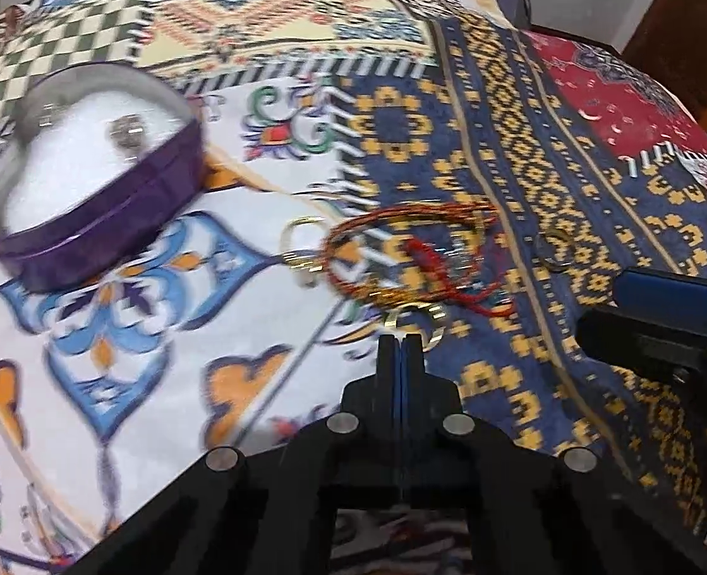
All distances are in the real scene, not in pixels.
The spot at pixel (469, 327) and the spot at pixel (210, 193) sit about 11.5 centimetres from each other.
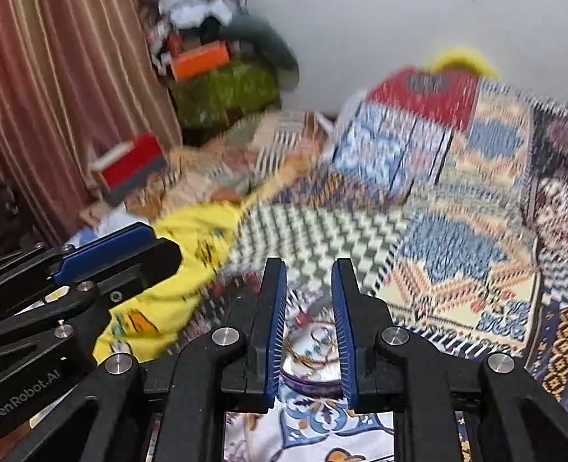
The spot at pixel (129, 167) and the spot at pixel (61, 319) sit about 122.4 centimetres from each other.
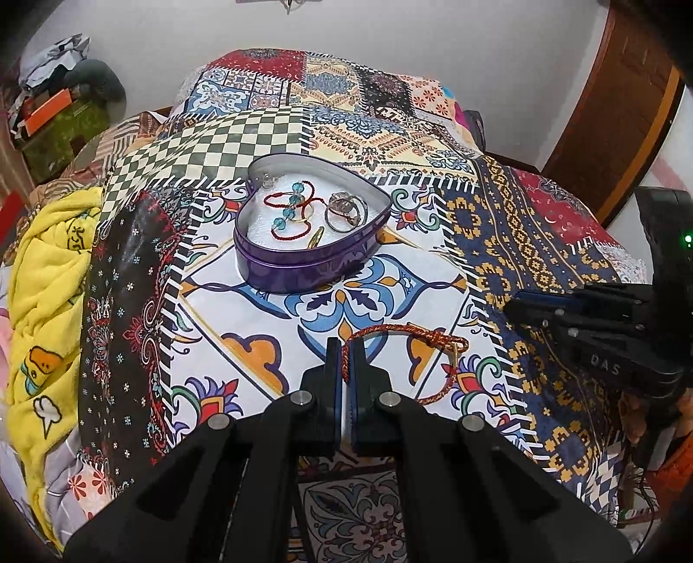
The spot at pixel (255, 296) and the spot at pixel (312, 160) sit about 11.0 centimetres from each other.
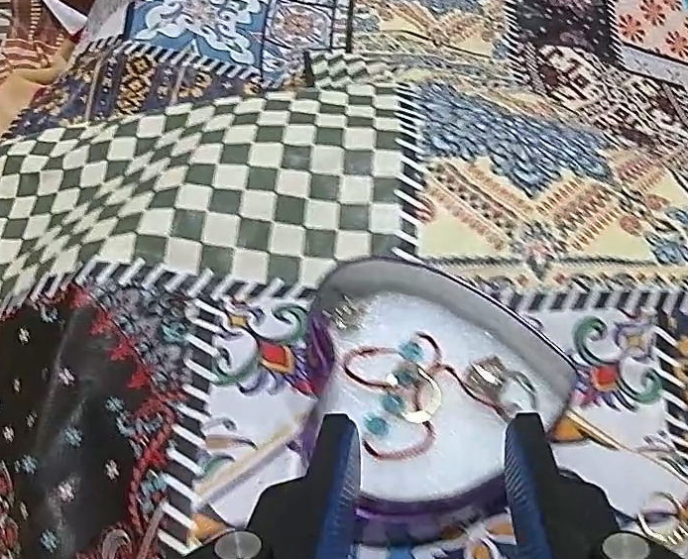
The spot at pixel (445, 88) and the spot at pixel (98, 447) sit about 28.1 centimetres from each other.
